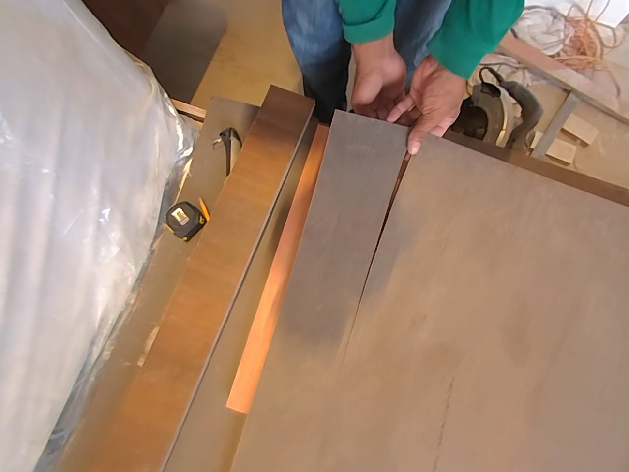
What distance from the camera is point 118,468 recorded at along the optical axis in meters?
0.47

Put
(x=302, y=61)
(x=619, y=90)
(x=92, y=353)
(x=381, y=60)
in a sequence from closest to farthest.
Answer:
(x=381, y=60), (x=92, y=353), (x=302, y=61), (x=619, y=90)

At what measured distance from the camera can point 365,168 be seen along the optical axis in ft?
1.67

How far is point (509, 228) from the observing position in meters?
0.53

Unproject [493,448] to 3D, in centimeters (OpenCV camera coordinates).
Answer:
(29.3, 34.8, 49.1)

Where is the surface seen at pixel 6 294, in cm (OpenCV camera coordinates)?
(-41.3, 7.8, 40.1)

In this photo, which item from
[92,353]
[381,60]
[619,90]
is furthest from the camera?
[619,90]

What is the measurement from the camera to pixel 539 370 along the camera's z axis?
0.52 m

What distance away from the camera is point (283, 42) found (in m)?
1.03

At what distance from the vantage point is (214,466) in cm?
50.2

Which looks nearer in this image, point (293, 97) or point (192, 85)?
point (293, 97)

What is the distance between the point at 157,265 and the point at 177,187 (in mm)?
170

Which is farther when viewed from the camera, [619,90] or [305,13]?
[619,90]

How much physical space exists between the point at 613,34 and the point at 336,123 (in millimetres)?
1174

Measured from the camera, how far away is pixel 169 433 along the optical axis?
49.4cm

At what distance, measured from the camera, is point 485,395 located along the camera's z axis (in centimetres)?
51.0

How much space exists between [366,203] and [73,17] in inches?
19.38

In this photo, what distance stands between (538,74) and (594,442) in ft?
3.40

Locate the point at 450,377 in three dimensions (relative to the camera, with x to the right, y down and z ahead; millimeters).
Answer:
(233, 244, 515)

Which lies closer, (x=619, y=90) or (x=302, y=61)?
(x=302, y=61)

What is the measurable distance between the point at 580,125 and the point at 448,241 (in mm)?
830

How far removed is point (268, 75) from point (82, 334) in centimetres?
89.8

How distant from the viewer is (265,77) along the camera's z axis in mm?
1007
